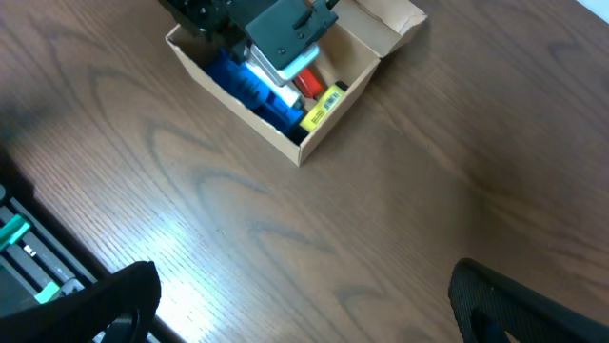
1. Along the viewing direction, how far away is the surface at (229, 228) (inches)? A rough figure will do. Leave out the unit.
15
2. Please determine how far apart the surface at (486, 81) and the surface at (104, 188) are. In inches, please. A rough figure will do. Leave out the unit.
21
3. I'd like the distance from the camera to the surface at (486, 81). In inches, please. A rough figure will do. Leave out the unit.
17
4. What's the camera depth reading for the surface at (435, 233) (inches)? A rough figure will do. Leave out the unit.
16
5. How long would a straight line from the surface at (229, 228) to the surface at (435, 233) be (inches)? A rough figure will do. Leave out the unit.
10
6. What's the range from the camera to the surface at (573, 115) (inches)? A rough figure will do. Leave out the unit.
17
7. Measure the straight-line distance from the surface at (325, 288) to the surface at (231, 81). In inches, please. A rough figure will do. Leave out the unit.
11
